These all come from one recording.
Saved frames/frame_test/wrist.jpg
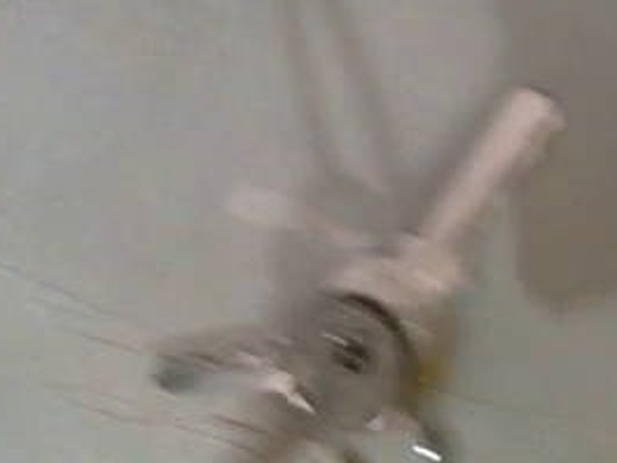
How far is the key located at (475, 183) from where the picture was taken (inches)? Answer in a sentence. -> The camera is 3.9 inches from the key located at (475, 183).
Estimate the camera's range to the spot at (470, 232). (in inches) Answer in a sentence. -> The camera is 4.0 inches from the spot at (470, 232).
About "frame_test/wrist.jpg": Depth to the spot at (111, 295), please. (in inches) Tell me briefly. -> 5.0 inches from the camera.
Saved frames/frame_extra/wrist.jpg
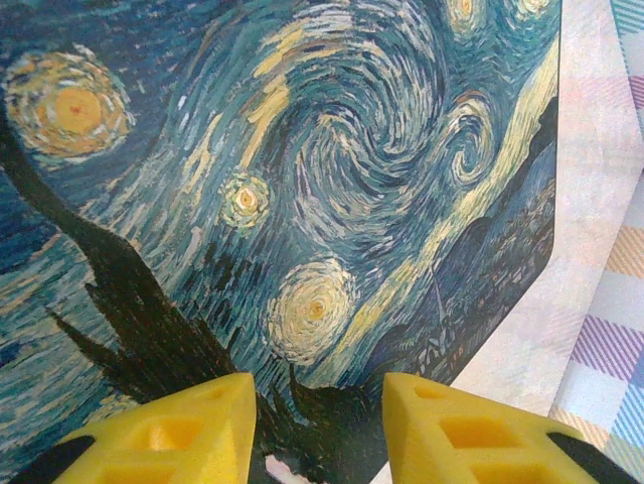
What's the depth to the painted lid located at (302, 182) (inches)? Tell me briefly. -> Estimated at 3.9 inches.
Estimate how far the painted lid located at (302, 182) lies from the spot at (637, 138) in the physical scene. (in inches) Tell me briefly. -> Looks like 28.2 inches.
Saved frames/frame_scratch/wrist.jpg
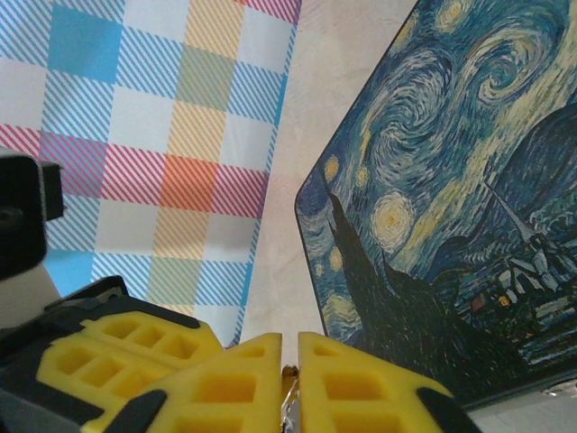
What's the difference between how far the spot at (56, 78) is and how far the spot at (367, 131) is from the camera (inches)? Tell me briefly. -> About 11.1 inches further away.
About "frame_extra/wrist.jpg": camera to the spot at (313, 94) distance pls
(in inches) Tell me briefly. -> Depth: 3.7 inches.
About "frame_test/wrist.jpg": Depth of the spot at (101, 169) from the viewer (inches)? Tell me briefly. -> 4.8 inches, roughly.
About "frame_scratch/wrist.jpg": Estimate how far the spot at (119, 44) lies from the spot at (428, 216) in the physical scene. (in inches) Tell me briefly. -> Around 21.2 inches, point to point.
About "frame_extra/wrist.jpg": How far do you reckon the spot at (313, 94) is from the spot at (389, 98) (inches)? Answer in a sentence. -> They're about 1.1 inches apart.
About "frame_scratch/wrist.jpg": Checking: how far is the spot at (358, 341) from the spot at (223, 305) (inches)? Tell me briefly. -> Approximately 20.0 inches.
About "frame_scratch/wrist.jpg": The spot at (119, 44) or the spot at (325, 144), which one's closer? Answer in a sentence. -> The spot at (325, 144) is the nearer one.
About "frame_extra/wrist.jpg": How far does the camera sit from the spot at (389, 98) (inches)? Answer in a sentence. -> That's 4.3 inches.
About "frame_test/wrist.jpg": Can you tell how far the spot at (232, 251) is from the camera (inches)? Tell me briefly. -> 4.6 inches.
